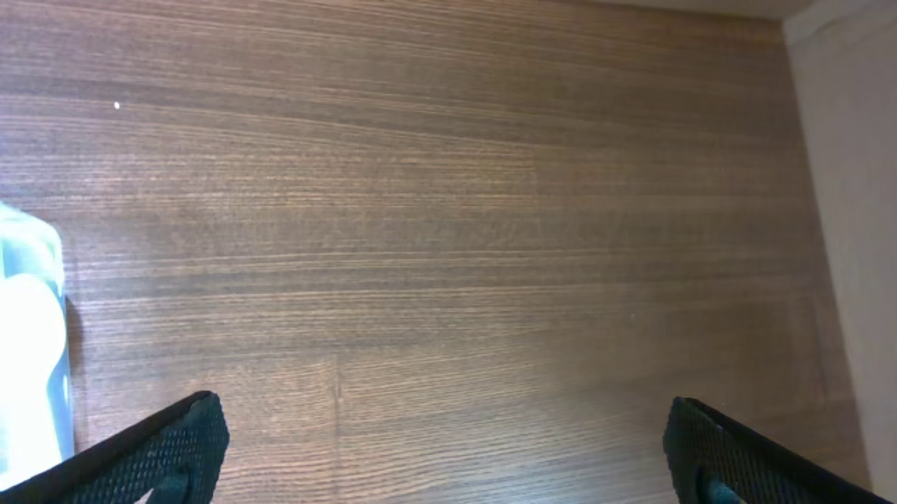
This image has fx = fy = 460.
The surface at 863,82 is 2.3 in above the work surface.
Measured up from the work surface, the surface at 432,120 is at 0.0 in.
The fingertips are 9.2 in off the work surface.
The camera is 13.0 in above the work surface.
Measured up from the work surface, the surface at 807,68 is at 0.6 in.
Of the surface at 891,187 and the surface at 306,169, the surface at 306,169 is lower.
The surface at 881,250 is 1.7 in above the work surface.
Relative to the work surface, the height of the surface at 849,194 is 1.1 in.
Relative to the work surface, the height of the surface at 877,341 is 1.0 in.
